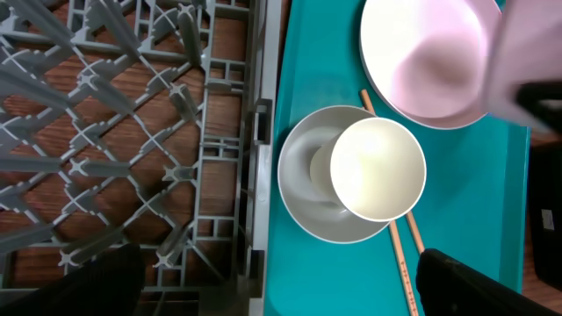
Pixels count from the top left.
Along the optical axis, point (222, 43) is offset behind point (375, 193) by 6cm.
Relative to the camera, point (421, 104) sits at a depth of 31cm.
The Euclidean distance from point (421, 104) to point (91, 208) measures 33cm.
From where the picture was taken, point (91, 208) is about 23cm away.
